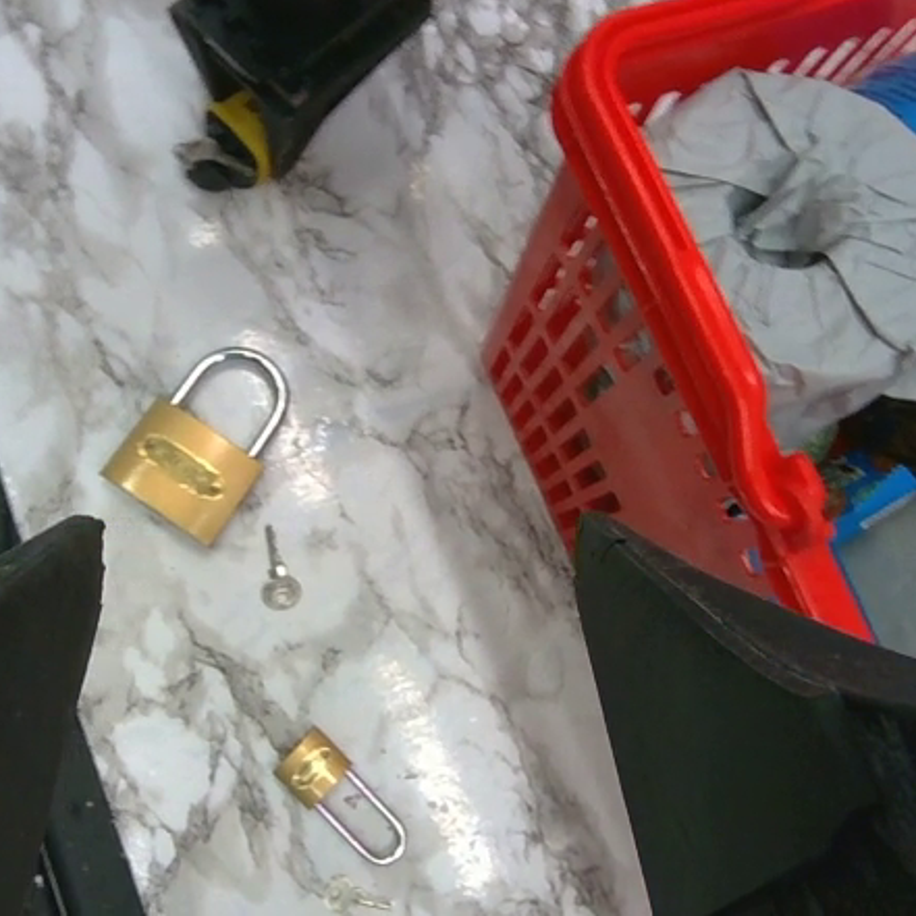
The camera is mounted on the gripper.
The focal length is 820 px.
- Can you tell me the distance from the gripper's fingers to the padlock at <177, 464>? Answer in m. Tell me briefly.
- The distance from the fingertips to the padlock at <177, 464> is 0.277 m.
